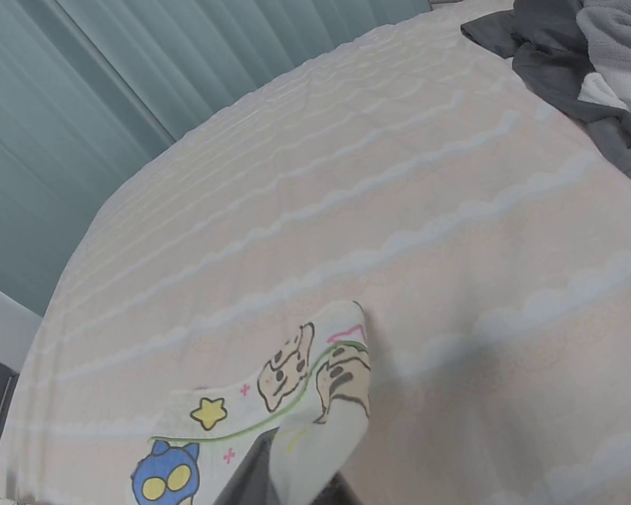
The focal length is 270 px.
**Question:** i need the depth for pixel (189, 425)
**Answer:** Approximately 0.128m

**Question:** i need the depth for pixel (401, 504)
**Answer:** Approximately 0.084m

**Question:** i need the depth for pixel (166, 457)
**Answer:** Approximately 0.112m

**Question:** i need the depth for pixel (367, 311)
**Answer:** Approximately 0.156m

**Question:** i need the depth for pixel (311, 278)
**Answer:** Approximately 0.190m

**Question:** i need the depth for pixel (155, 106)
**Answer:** Approximately 0.938m

